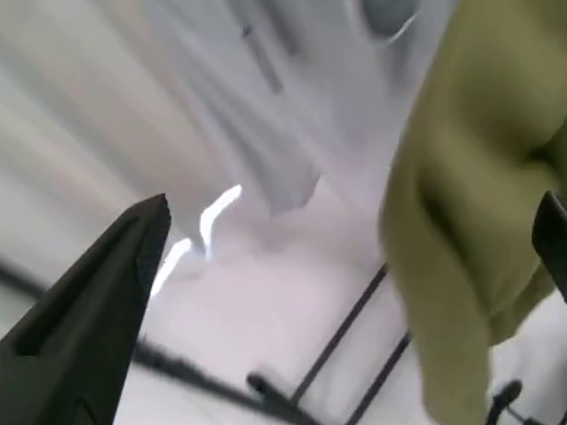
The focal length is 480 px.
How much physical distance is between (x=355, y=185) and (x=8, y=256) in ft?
2.859

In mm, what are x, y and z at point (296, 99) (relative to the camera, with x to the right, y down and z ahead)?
(17, -139, 595)

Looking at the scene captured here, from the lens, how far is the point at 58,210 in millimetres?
1191

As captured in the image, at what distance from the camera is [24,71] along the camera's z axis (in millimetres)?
1009

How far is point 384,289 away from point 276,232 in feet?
1.248

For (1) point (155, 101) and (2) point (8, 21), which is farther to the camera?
(1) point (155, 101)

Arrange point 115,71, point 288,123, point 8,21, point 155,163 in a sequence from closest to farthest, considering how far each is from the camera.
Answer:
1. point 288,123
2. point 8,21
3. point 115,71
4. point 155,163

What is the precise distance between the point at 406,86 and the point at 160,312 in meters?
1.073

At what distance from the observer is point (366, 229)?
1.288 metres

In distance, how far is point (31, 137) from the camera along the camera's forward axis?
107.8 centimetres

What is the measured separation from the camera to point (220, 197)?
1.550 meters

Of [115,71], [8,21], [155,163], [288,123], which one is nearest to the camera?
[288,123]

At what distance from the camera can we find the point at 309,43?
544 millimetres

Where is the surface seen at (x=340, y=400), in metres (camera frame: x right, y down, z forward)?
(0.132, 0.430, 1.081)

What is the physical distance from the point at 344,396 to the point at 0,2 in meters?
1.064

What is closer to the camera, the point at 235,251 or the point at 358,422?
the point at 358,422

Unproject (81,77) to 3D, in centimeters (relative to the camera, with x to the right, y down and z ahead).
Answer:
(-44.4, -29.9, 109.7)

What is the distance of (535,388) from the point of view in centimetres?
93.2

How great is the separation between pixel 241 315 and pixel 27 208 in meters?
0.580

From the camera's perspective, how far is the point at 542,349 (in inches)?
38.05

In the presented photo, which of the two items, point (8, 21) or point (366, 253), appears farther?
point (366, 253)

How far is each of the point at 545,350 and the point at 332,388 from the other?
0.470 m

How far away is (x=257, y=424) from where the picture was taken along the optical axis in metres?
1.129
